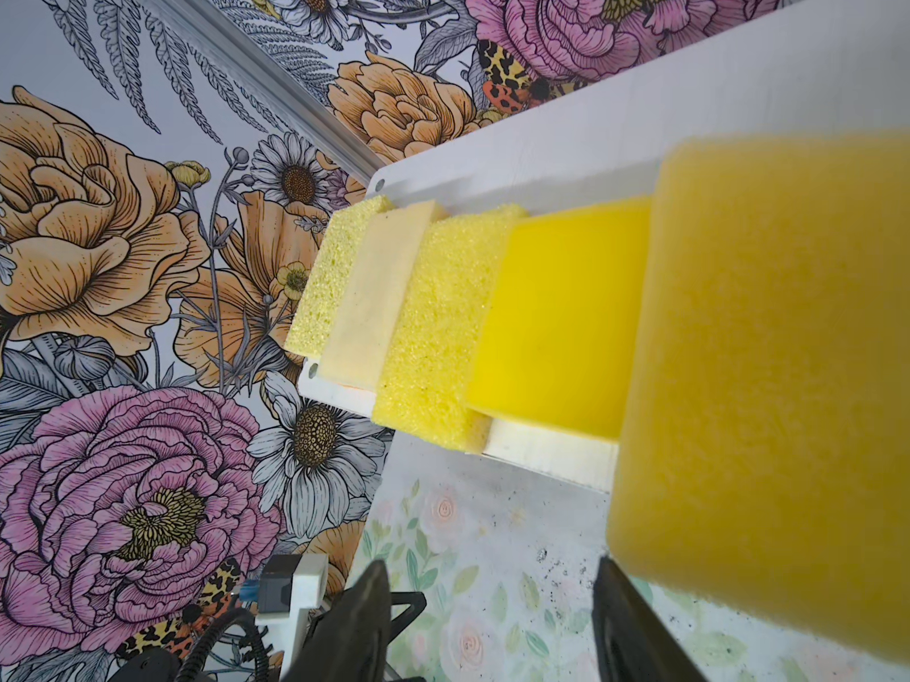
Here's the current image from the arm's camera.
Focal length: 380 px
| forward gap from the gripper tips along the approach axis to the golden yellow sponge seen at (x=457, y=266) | 14.4 cm. |
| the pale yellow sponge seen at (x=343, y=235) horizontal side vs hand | Left. |
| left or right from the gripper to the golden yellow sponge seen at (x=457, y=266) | Left. |
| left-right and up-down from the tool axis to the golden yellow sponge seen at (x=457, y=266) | Left by 1.5 cm / up by 3.8 cm. |
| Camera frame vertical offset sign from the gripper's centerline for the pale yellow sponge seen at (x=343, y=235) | Up. |
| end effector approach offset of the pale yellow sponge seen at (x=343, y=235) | 26.0 cm. |
